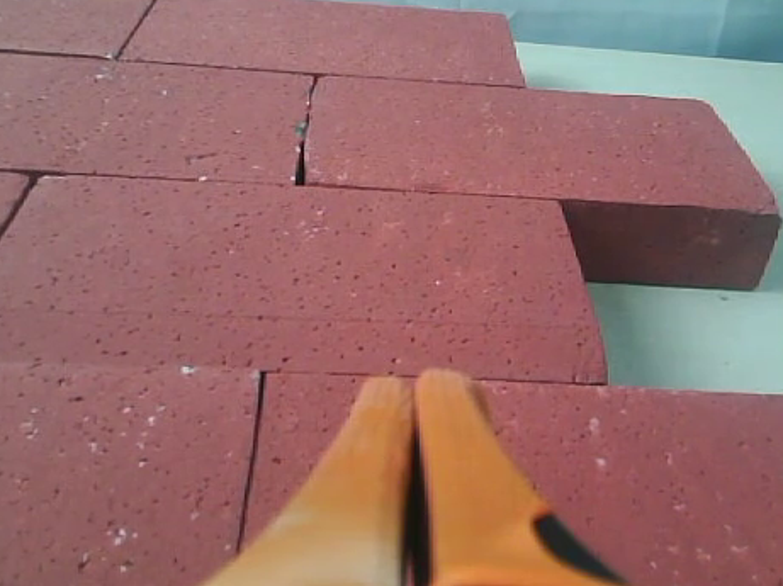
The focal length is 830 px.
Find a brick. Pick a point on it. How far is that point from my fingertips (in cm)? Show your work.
Where the fingertips would meet: pixel (418, 436), depth ~ 12.0 cm
Brick: pixel (668, 202), depth ~ 40.5 cm
Forward = object depth - fingertip depth = 40.5 - 12.0 = 28.5 cm
Right of the fingertips ~ 11.9 cm
Down from the fingertips ~ -3.7 cm
Distance = sqrt(forward**2 + right**2 + down**2) = sqrt(28.5**2 + 11.9**2 + (-3.7)**2) = 31.1 cm
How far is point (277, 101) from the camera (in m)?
0.46
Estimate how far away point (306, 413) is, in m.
0.28
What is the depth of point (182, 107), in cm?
44.3
